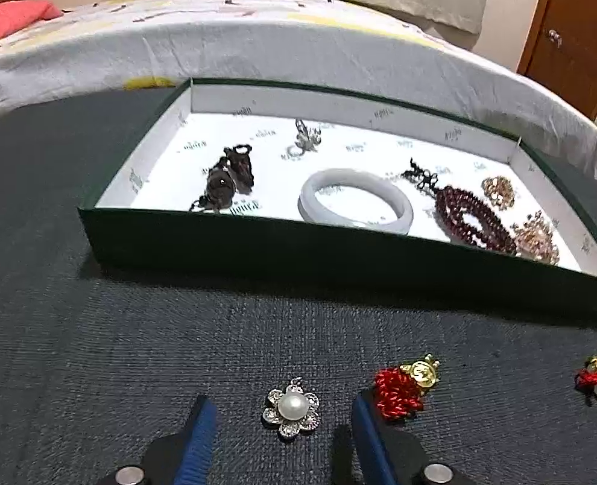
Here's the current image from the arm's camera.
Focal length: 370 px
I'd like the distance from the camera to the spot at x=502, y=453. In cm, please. About 11.7 cm
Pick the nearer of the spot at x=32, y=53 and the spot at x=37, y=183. The spot at x=37, y=183
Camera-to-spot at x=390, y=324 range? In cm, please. About 16.3 cm
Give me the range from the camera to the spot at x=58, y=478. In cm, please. About 8.8 cm
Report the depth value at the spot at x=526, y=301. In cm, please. About 17.9 cm
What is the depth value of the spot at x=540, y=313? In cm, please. About 18.4 cm
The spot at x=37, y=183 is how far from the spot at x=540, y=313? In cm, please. About 35.2 cm
